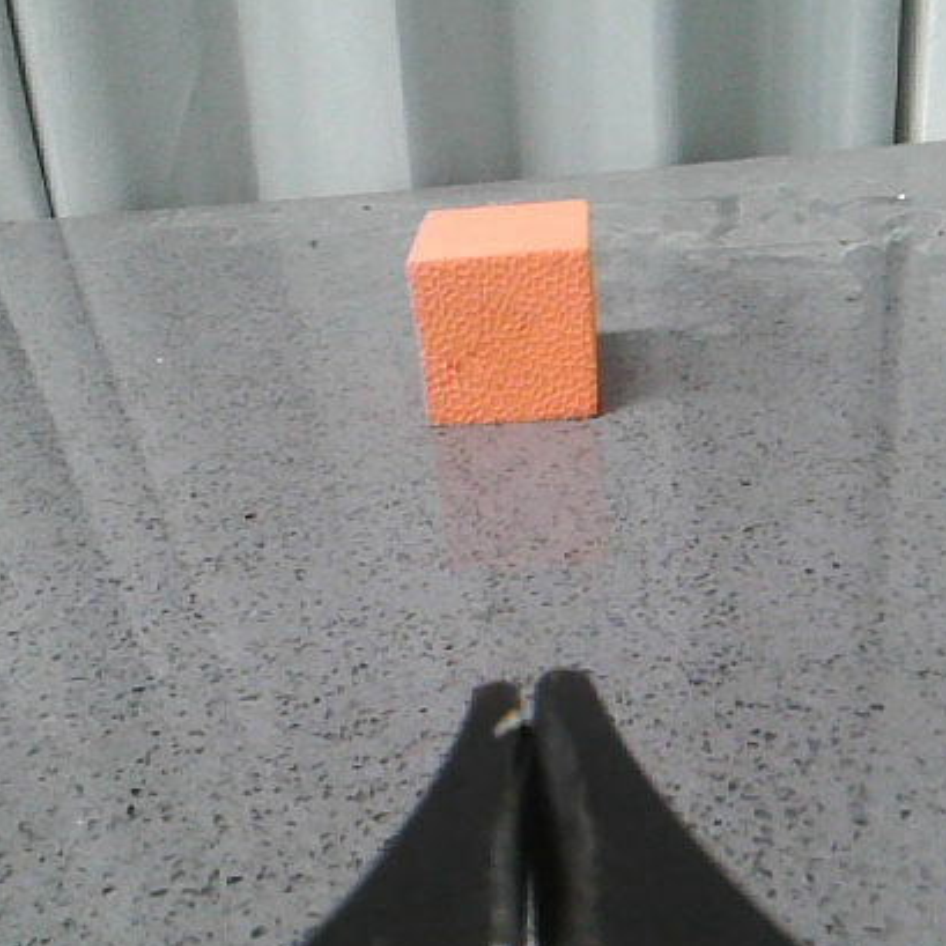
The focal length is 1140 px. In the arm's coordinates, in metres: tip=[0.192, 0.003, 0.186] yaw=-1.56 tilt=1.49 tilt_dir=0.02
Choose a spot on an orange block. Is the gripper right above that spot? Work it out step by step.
Orange block: at (500, 271)
Spot straight below the gripper: below the picture
Offset right in the picture ~ -0.015 m
Offset up in the picture ~ 0.264 m
Picture right, in the arm's axes = (cos(yaw), sin(yaw)) = (cos(-1.56), sin(-1.56)) = (0.011, -1.000)
Picture up, in the arm's axes = (-sin(yaw), cos(yaw)) = (1.000, 0.011)
Move = offset right * picture right + offset up * picture up = -0.015 * (0.011, -1.000) + 0.264 * (1.000, 0.011) = (0.264, 0.018) m
Goal = tip + move = (0.192, 0.003) + (0.264, 0.018) = (0.456, 0.021) m
Distance to move = sqrt(0.264**2 + 0.018**2) = 0.265 m
Lined up (within 0.02 m)? 0.265 >= 0.02, so no
